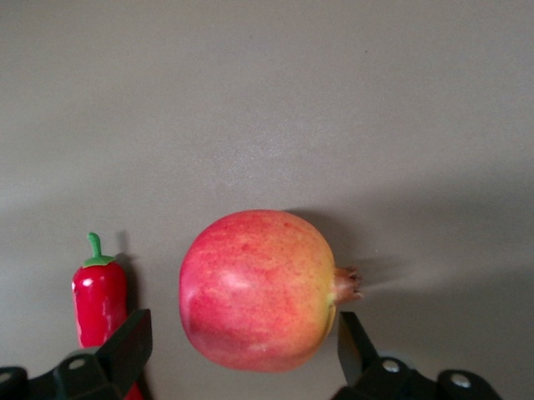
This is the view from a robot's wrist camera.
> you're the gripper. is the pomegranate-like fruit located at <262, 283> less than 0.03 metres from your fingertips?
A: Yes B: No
B
